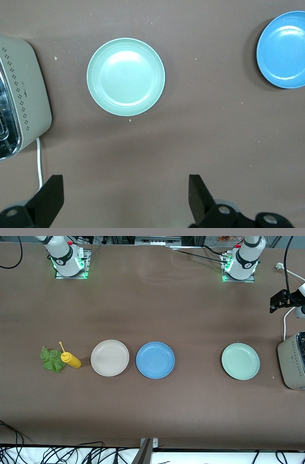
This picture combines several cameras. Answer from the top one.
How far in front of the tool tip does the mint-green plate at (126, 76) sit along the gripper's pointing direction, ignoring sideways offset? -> Roughly 0.403 metres ahead of the tips.
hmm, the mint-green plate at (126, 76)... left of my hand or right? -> That's left.
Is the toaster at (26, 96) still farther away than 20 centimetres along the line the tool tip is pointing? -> yes
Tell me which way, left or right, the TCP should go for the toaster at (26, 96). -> Left.
